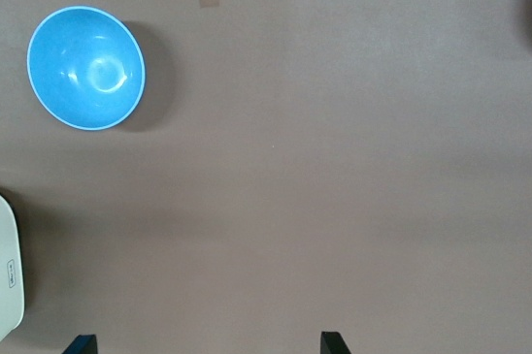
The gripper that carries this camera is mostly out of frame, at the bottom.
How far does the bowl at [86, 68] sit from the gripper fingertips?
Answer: 41.4 centimeters
